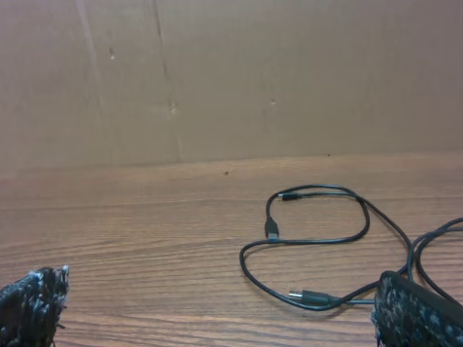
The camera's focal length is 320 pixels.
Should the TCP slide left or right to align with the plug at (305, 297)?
right

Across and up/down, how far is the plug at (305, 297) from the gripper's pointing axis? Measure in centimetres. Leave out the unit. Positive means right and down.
7.9, 17.0

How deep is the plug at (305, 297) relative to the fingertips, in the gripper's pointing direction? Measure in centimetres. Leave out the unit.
15.7

